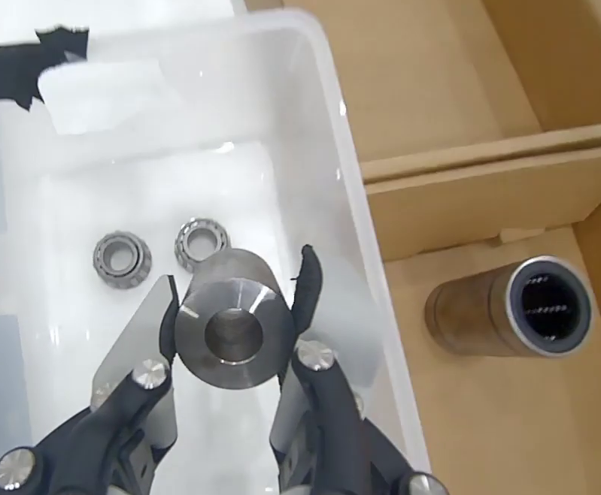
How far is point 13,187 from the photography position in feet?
0.73

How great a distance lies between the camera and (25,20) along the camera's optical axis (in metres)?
0.26

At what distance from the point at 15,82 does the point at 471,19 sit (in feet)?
1.14

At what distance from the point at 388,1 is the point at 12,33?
1.019ft

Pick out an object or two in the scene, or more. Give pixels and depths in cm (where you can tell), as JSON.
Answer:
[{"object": "steel cylinder", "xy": [233, 336], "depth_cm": 10.8}, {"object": "clear bin", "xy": [345, 152]}]

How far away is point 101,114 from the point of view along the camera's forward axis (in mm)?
202

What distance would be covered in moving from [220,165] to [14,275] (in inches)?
6.42

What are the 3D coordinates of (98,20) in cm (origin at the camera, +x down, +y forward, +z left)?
(-18.7, 27.6, 16.2)

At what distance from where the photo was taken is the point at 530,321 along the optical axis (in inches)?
8.72

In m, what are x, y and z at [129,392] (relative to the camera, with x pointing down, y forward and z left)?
(0.033, 0.074, 0.039)

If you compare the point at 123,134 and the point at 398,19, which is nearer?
the point at 123,134

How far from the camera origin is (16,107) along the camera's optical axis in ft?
0.57

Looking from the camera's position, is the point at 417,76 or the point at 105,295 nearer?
the point at 105,295

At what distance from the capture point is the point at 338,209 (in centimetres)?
18.0

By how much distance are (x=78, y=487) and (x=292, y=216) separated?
212 millimetres

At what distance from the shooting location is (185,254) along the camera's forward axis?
226mm

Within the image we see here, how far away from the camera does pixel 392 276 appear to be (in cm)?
26.3

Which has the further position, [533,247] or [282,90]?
[533,247]
